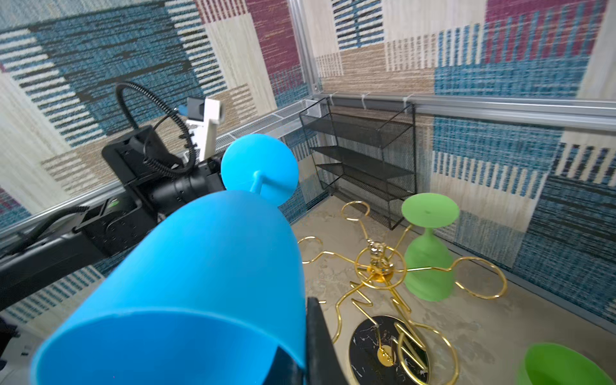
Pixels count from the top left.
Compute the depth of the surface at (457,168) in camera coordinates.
53.8 cm

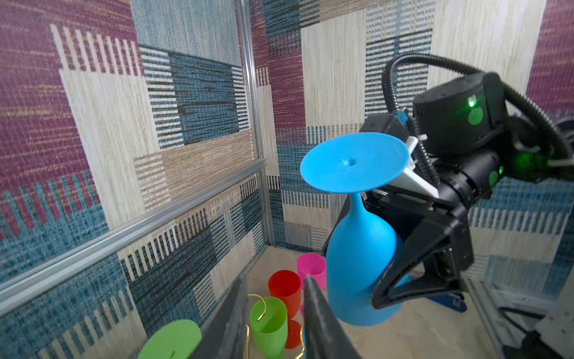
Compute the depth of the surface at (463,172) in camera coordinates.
21.2 cm

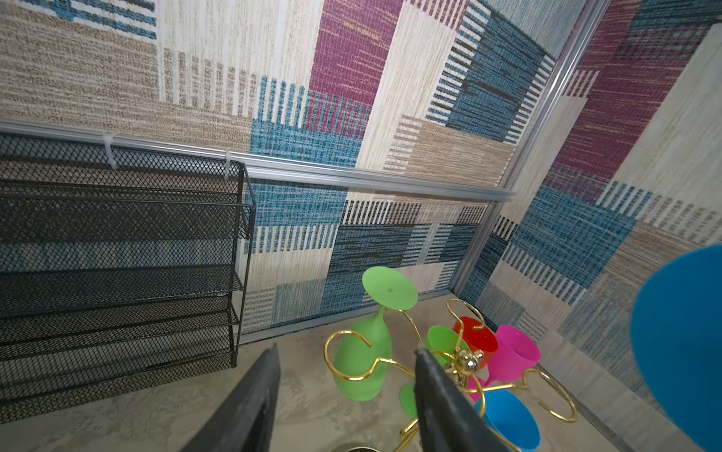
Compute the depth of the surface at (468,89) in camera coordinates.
57.2 cm

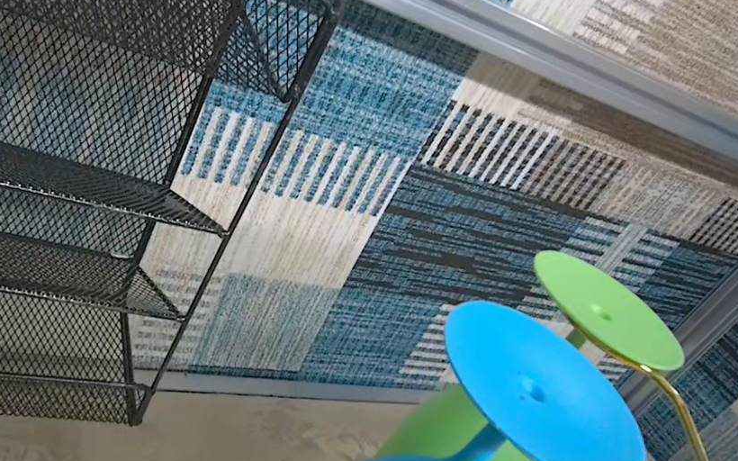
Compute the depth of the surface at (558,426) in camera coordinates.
21.5 cm

